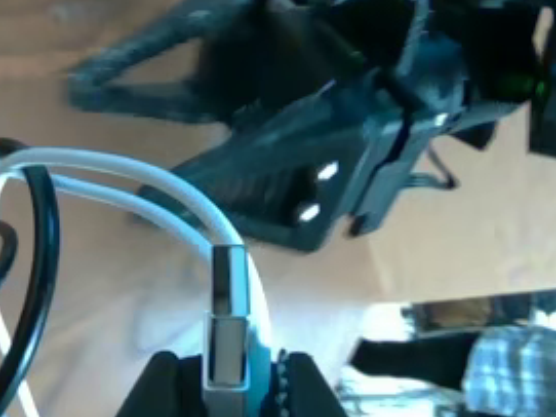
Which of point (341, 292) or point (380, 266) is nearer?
point (341, 292)

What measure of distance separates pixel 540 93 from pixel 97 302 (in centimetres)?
33.1

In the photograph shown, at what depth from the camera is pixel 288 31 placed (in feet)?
0.830

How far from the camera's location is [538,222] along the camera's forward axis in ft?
3.103

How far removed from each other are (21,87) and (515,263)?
76.4cm

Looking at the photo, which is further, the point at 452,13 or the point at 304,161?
the point at 452,13

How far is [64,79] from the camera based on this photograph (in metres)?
0.474

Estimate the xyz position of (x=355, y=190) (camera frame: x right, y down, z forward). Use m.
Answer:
(0.027, -0.007, 0.241)

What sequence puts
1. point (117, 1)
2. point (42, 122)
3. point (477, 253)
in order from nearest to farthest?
point (42, 122) < point (117, 1) < point (477, 253)

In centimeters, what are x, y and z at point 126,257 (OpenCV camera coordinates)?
(-11.8, 3.8, 51.5)

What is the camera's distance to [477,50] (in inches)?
11.20

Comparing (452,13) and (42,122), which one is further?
(42,122)

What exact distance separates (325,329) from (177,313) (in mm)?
325

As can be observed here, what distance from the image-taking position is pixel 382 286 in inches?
42.22

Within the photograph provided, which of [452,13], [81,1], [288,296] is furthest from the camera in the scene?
[288,296]

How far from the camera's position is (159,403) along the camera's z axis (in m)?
0.078

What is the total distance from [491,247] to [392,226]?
0.142 m

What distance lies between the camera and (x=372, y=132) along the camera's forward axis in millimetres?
224

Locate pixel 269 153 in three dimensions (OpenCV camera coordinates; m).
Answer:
(-0.003, -0.018, 0.216)

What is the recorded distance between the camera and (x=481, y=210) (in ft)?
3.177

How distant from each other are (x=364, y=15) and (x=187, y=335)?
394 mm

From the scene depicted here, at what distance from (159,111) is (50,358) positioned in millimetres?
237

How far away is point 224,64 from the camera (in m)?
0.270
